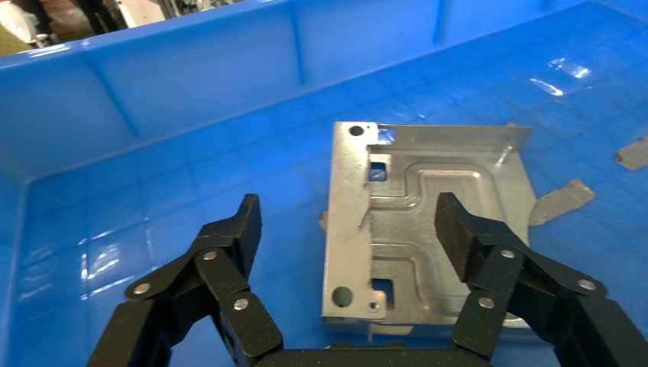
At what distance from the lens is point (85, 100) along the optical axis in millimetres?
265

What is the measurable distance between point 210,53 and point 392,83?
18.6 cm

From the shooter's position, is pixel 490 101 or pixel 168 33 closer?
pixel 168 33

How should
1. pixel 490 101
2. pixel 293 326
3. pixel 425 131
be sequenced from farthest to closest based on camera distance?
pixel 490 101
pixel 425 131
pixel 293 326

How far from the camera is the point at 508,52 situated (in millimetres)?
386

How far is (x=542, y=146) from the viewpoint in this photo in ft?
0.952

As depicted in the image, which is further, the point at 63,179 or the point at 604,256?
the point at 63,179

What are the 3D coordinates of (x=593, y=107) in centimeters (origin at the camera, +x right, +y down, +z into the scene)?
(26.1, -7.8, 31.9)

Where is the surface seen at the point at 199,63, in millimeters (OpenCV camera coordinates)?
(-107, -106, 282)

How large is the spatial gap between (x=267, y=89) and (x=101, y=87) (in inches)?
5.50

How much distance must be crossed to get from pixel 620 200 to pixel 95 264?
39.2cm

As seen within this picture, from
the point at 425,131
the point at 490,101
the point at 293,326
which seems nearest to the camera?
the point at 293,326

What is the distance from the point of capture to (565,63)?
1.207ft

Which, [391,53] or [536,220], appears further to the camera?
[391,53]

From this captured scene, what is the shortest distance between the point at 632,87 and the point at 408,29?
234 mm

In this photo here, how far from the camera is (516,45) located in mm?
395

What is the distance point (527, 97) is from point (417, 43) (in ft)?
0.420

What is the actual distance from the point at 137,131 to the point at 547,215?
1.144 feet

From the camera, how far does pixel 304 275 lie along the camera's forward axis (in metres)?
0.222

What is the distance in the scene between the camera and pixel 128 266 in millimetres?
231

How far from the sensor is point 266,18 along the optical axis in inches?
10.99

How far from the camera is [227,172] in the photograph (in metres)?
0.284

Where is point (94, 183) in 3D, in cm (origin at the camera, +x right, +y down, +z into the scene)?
(-19.9, -0.4, 28.5)
